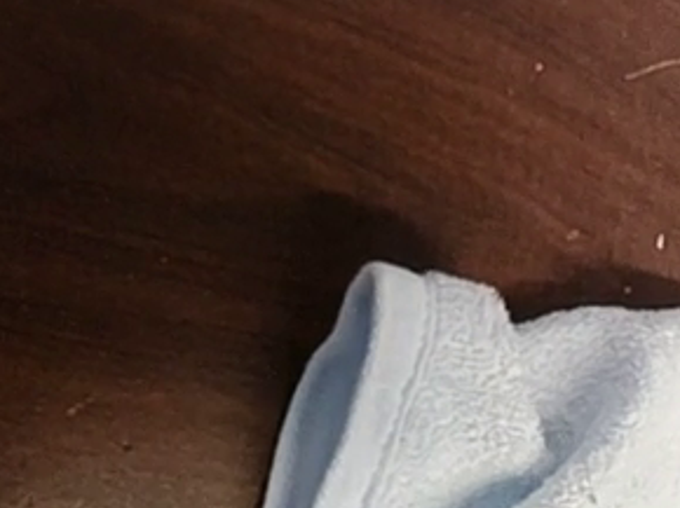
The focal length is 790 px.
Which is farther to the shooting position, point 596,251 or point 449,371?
point 596,251

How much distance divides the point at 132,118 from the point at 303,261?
53 mm

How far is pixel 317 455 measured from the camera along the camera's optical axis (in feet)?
0.57

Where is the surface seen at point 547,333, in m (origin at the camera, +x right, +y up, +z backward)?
(0.057, -0.022, -0.211)

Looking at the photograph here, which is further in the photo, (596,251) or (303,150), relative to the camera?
(596,251)

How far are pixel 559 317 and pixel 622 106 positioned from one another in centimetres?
7.2

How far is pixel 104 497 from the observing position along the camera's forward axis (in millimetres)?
167

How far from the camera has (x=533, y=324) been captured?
0.21m

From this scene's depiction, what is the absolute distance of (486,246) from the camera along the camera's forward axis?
0.21 meters

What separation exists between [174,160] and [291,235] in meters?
0.03

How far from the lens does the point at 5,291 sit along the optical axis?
15.9cm

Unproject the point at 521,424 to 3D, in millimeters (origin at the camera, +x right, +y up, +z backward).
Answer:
(45, -43, -190)

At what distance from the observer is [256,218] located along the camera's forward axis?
184 mm

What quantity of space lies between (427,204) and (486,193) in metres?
0.02

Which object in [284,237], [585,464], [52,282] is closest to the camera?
[52,282]

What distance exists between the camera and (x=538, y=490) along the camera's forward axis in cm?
20.0

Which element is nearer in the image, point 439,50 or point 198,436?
point 198,436

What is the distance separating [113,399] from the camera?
0.17 meters

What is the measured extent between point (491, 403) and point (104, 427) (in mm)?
89

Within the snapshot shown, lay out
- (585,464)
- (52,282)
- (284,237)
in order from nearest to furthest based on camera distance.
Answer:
(52,282) → (284,237) → (585,464)

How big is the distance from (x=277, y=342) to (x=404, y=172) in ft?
0.18

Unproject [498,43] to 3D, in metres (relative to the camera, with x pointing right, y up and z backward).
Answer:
(0.045, 0.059, -0.215)

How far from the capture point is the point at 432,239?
0.671ft
